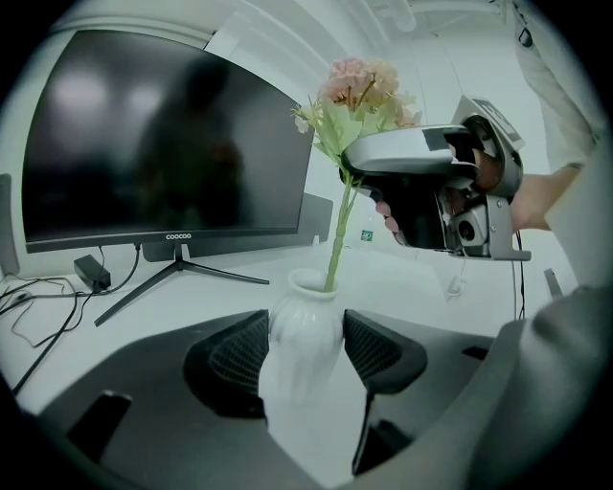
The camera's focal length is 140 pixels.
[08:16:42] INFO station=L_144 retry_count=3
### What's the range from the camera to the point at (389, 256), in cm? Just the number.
76.6

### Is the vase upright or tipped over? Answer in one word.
Upright

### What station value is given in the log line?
The station value is L_144.

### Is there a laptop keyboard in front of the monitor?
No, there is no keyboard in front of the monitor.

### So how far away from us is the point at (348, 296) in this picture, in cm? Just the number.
31.0

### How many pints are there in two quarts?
There are four pints in two quarts.

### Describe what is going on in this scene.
A dark gripper at the bottom of the view has its jaws around a white ribbed vase, while a person on the right uses a handheld gripper device to hold a flower with pink and cream blooms at the vase's opening. A curved monitor stands on a white surface to the left, with black cables beside it.

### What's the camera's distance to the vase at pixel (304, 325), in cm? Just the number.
7.6

